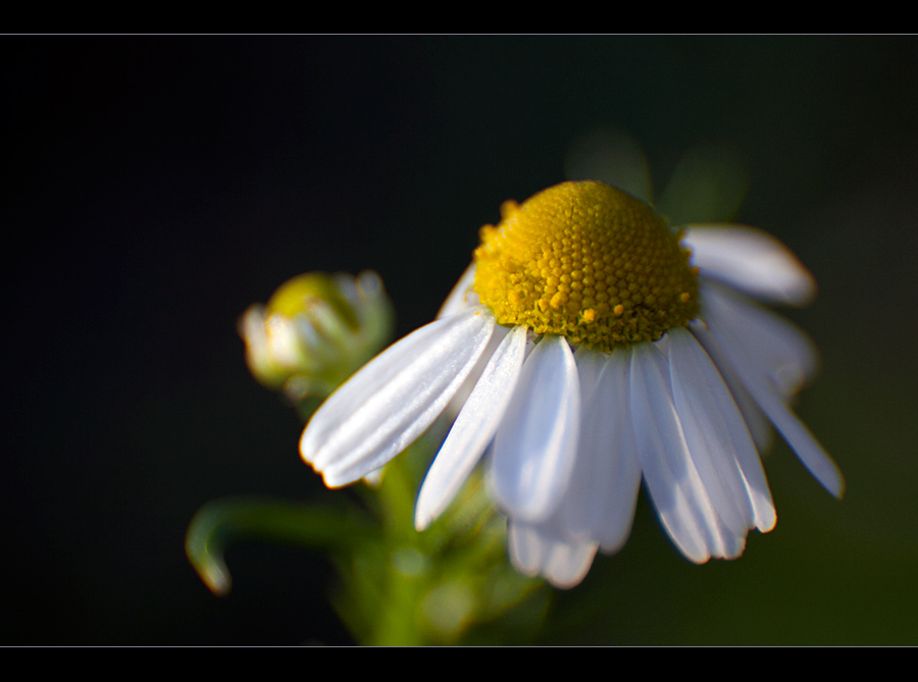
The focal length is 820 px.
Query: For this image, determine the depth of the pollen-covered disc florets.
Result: ~30 millimetres.
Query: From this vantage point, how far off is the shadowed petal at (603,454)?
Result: ~28 millimetres.
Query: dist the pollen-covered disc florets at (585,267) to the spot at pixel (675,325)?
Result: ~4 millimetres.
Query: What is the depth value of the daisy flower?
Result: ~29 millimetres.
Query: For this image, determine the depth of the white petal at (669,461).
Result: ~28 millimetres.
